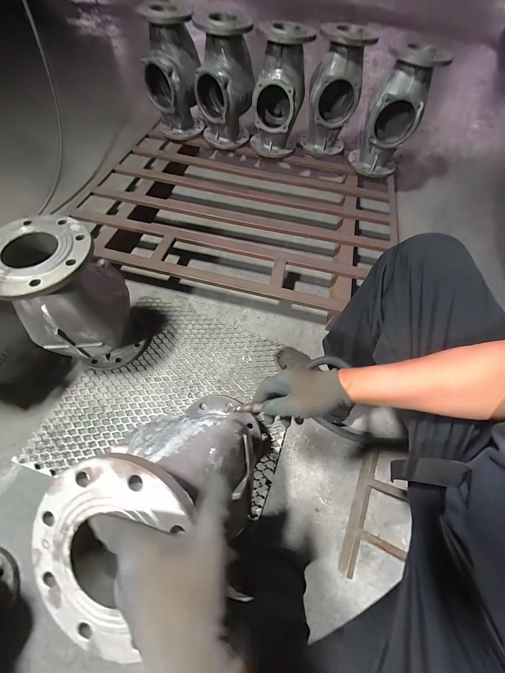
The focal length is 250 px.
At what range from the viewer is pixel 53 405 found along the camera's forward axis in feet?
2.300

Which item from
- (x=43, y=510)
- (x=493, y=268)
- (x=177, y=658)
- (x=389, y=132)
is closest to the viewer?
(x=177, y=658)

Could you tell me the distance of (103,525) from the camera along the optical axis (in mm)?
268

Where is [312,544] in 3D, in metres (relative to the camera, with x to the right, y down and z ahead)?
(0.139, 0.485, 0.586)

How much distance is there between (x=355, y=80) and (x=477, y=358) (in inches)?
49.88

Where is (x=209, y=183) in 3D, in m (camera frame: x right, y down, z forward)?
(-0.175, -0.628, 1.032)

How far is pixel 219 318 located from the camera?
876 millimetres

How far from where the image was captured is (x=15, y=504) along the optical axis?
1.902ft

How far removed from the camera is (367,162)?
1.124 meters

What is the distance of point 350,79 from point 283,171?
42.1 cm

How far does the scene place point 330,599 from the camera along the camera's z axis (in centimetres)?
55.1

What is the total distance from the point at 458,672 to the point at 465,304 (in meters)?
0.422

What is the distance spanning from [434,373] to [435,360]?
24 millimetres

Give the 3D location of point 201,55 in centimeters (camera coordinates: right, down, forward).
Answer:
(-22.4, -123.7, 110.8)

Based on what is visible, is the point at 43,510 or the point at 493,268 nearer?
the point at 43,510

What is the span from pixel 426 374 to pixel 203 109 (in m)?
1.372

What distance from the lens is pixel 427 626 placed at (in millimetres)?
265

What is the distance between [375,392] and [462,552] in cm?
18.3

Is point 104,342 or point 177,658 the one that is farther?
point 104,342

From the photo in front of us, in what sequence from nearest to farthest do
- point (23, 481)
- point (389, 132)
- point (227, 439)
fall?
point (227, 439) < point (23, 481) < point (389, 132)

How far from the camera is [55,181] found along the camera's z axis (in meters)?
1.204

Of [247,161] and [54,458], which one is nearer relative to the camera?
[54,458]

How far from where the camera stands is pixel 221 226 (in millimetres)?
1069
